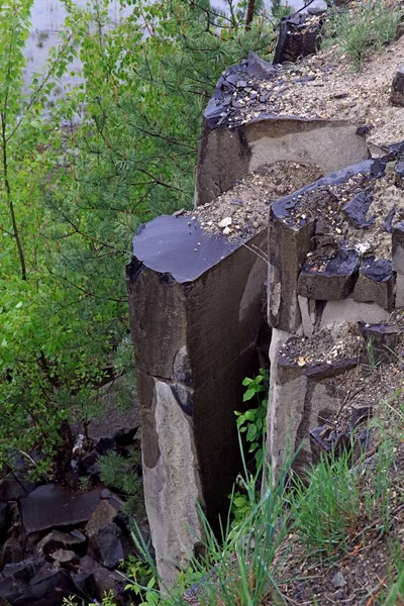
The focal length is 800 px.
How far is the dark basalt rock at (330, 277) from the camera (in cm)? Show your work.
Edges: (299, 275), (356, 275)
True size ≈ 25.7 cm
Size in pixels = 356 − 299 = 57 px
Distance from the camera = focal length × true size / size in pixels = 800 × 25.7 / 57 = 360.7 cm
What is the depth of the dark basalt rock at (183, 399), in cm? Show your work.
Edges: (172, 383), (192, 416)
True size ≈ 20.2 cm
Size in pixels = √((192 − 172)² + (416 − 383)²) = 39 px
Distance from the camera = focal length × true size / size in pixels = 800 × 20.2 / 39 = 414.4 cm
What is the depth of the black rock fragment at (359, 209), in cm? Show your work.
Edges: (360, 191), (360, 228)
True size ≈ 17.1 cm
Size in pixels = 228 − 191 = 37 px
Distance from the camera = focal length × true size / size in pixels = 800 × 17.1 / 37 = 369.7 cm
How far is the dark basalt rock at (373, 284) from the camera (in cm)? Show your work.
Edges: (384, 258), (384, 309)
True size ≈ 22.0 cm
Size in pixels = 309 − 258 = 51 px
Distance from the camera = focal length × true size / size in pixels = 800 × 22.0 / 51 = 345.1 cm
